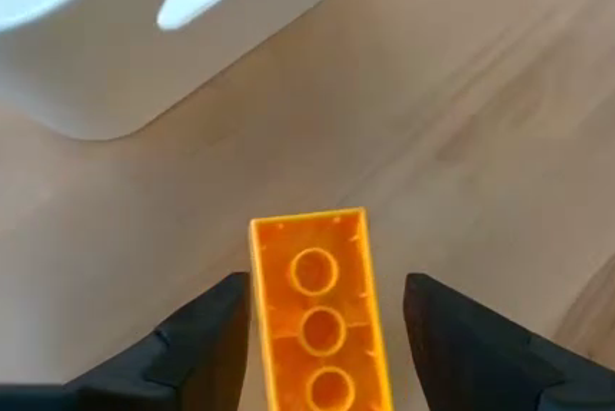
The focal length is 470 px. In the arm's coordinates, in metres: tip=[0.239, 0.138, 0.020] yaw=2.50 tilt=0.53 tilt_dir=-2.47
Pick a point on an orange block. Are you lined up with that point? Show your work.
Orange block: at (319, 334)
Spot straight below the gripper: (332, 296)
Error right in the image ≈ -0.003 m
Error up in the image ≈ -0.009 m
Image right, in the arm's axes = (cos(yaw), sin(yaw)) = (cos(2.50), sin(2.50)) = (-0.801, 0.598)
Image up, in the arm's axes = (-sin(yaw), cos(yaw)) = (-0.598, -0.801)
Move = error right · image right + error up · image up = -0.003 · (-0.801, 0.598) + (-0.009) · (-0.598, -0.801) = (0.008, 0.005) m
Target = tip + move = (0.239, 0.138) + (0.008, 0.005) = (0.247, 0.143) m
Distance to move = √(0.008² + 0.005²) = 0.009 m
Lined up (within 0.02 m)? 0.009 < 0.02, so yes
